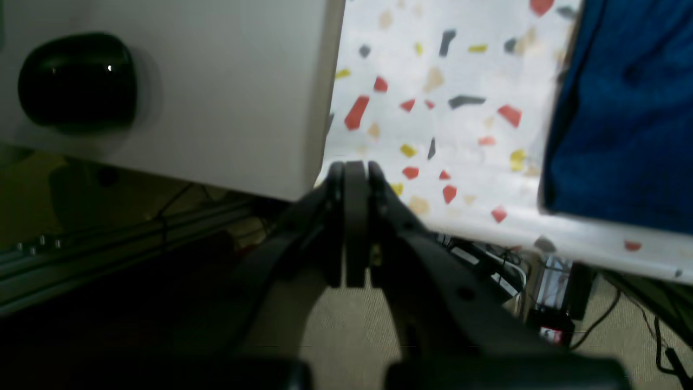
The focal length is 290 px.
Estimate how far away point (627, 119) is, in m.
0.149
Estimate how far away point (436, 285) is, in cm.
6.4
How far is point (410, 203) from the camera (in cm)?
16.6
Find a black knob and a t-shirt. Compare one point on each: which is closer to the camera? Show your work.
Black knob: at (75, 78), depth ≈ 20.8 cm
T-shirt: at (622, 108), depth ≈ 14.9 cm
Compare the depths: 14.9 < 20.8
Closer to the camera: t-shirt
